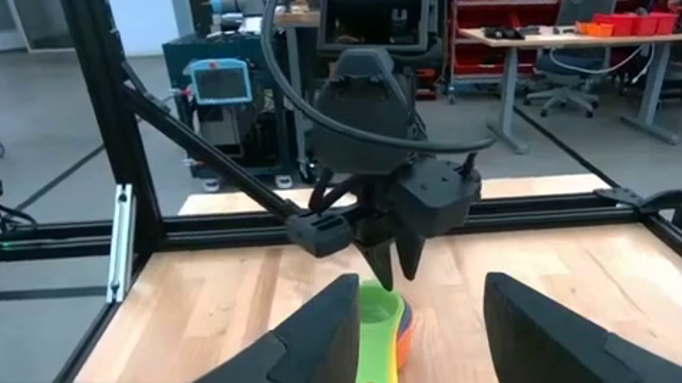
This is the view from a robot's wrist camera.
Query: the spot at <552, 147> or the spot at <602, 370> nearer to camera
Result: the spot at <602, 370>
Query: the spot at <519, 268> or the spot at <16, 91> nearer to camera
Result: the spot at <519, 268>
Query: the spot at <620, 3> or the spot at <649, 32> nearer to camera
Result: the spot at <649, 32>
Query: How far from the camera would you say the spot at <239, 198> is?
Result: 0.81 meters
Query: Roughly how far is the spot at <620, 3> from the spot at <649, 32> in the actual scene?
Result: 0.93 meters
